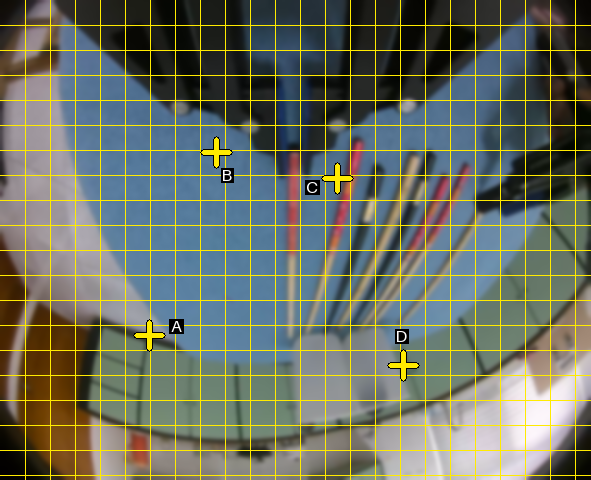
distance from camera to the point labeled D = 51 in
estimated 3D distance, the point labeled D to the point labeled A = 75 in
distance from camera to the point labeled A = 52 in
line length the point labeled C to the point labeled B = 3 in
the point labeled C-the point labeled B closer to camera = the point labeled B
